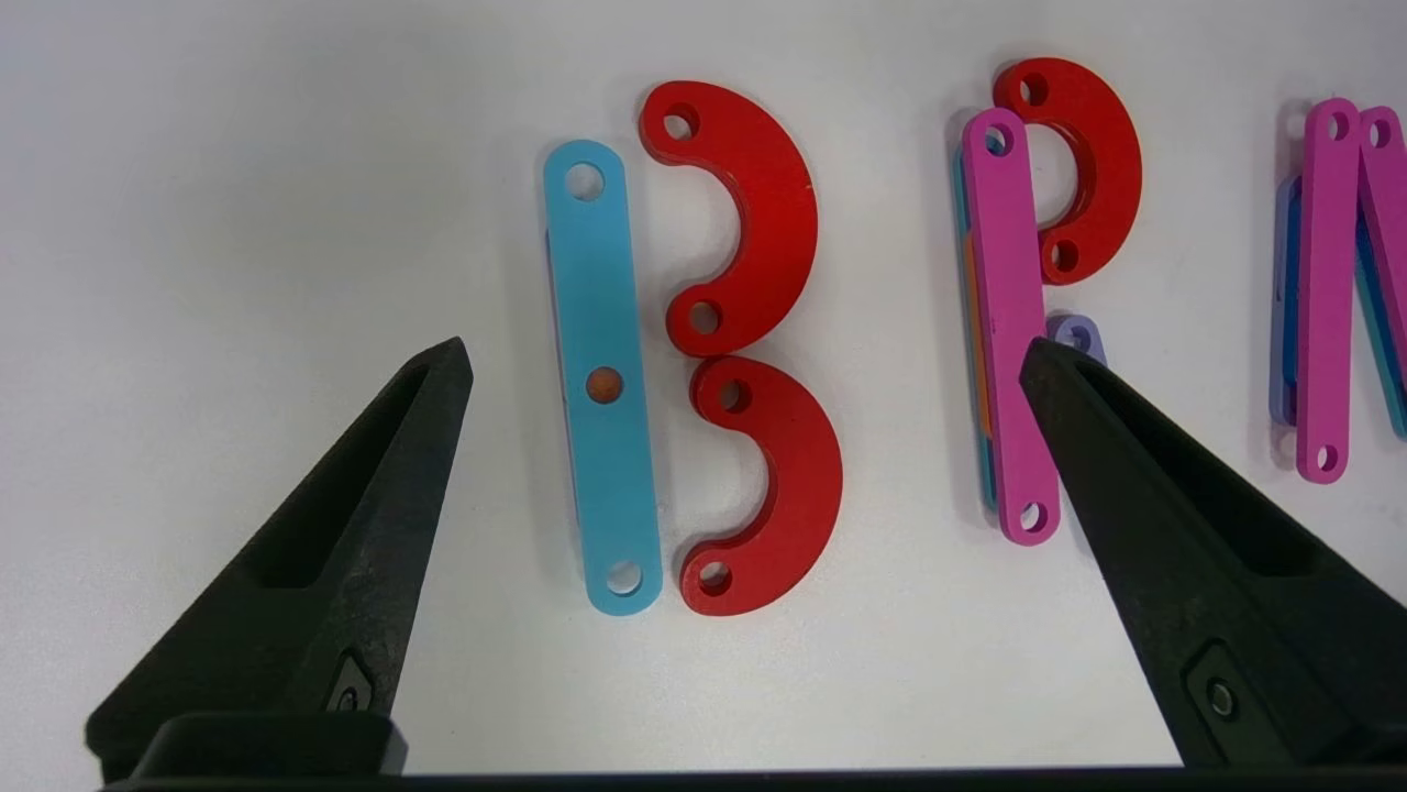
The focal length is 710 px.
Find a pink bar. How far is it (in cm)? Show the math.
Position in the image: (998, 172)
Edge pixels: (991, 110), (1034, 543)
Size in the image = √((1034 - 991)² + (543 - 110)²) = 435 px
Real size ≈ 13.0 cm
Distance from the camera = focal length × real size / size in the image = 710 × 13.0 / 435 = 21.2 cm
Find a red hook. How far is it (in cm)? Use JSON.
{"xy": [734, 144], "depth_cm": 18.8}
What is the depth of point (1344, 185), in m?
0.239
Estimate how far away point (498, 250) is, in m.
0.181
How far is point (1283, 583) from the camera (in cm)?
7.1
